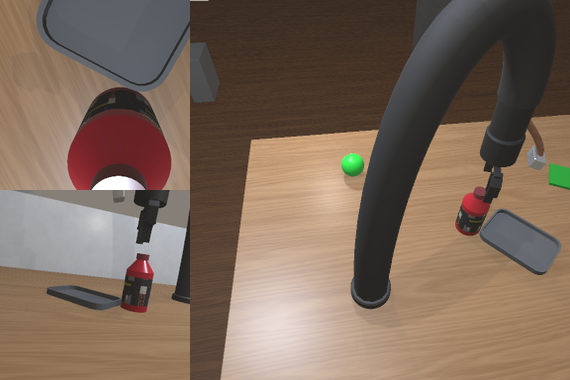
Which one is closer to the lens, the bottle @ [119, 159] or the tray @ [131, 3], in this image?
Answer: the bottle
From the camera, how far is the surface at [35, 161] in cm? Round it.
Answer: 28 cm
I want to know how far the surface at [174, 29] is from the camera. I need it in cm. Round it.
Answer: 23 cm
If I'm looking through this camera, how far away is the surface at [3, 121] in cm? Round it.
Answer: 27 cm
